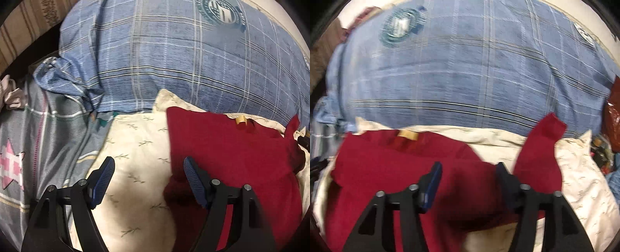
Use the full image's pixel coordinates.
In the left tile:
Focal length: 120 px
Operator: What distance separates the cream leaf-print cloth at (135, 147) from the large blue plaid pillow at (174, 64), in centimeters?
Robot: 20.0cm
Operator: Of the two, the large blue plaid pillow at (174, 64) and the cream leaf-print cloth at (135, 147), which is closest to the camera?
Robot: the cream leaf-print cloth
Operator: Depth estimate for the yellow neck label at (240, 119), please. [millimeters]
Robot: 231mm
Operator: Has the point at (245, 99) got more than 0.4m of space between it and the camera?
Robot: no
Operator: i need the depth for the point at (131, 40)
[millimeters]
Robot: 235mm
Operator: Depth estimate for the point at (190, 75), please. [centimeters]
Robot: 24.8cm
